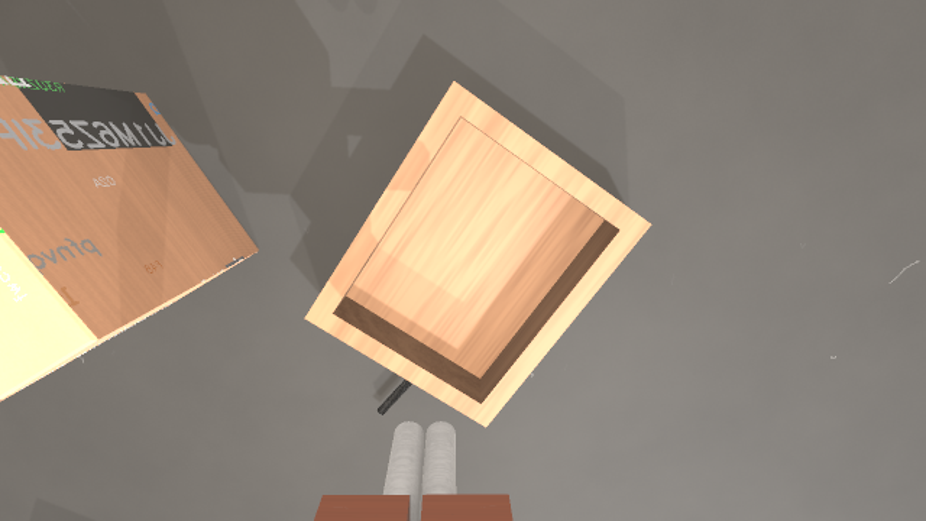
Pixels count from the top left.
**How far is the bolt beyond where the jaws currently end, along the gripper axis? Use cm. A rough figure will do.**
6

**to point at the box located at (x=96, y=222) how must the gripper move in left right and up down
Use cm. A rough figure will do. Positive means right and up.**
[-9, 7]

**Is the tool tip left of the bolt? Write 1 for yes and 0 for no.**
0

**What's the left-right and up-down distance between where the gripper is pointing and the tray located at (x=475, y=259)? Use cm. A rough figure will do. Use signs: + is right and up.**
[2, 4]

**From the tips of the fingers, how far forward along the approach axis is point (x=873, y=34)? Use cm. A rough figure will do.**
7

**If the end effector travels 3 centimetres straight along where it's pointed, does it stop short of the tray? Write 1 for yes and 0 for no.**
1

